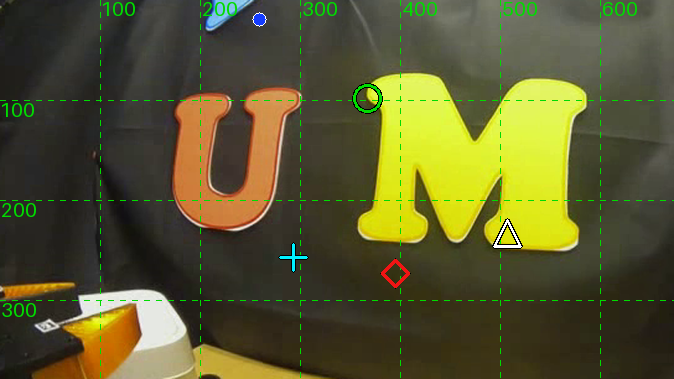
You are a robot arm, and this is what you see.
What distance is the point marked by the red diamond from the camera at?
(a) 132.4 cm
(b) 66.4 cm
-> b
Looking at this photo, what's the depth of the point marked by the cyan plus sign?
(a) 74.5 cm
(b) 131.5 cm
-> a
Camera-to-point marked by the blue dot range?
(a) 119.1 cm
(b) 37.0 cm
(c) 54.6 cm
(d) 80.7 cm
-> d
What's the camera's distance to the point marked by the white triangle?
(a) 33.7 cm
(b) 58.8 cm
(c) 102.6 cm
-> b
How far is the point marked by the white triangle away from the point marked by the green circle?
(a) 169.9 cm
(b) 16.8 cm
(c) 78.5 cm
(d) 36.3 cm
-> d
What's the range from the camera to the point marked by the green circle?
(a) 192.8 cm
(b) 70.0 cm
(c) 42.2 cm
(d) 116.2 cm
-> b
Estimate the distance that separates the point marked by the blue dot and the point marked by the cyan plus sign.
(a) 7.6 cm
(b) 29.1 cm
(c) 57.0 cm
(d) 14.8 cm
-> c
